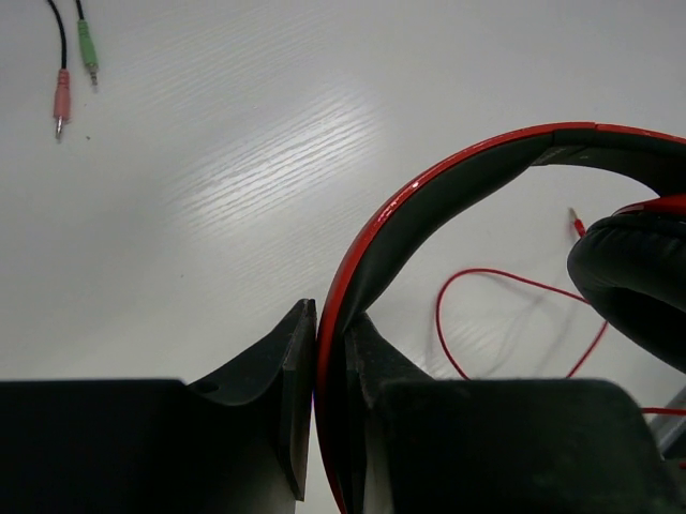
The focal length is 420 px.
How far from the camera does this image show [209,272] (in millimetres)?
297

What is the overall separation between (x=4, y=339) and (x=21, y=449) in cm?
29.8

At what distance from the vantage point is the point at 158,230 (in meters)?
0.290

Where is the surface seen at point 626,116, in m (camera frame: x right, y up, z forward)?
(0.284, 0.149, 0.421)

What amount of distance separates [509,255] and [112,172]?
319 mm

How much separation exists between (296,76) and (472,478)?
0.343 m

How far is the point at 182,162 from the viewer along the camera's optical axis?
298mm

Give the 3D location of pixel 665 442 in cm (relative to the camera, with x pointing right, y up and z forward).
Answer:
(30.4, -17.1, 39.6)

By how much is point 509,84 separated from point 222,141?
26.5 centimetres

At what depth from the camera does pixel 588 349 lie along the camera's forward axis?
1.252 ft

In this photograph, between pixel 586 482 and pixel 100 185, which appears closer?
pixel 586 482

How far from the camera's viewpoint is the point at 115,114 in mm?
289

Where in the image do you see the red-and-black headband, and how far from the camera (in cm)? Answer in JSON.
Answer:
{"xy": [429, 203], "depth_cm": 12.2}

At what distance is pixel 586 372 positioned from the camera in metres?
0.378

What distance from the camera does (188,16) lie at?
12.16 inches

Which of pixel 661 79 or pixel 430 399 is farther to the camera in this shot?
pixel 661 79

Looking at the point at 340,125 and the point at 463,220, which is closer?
the point at 340,125

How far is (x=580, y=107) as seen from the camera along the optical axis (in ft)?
1.329
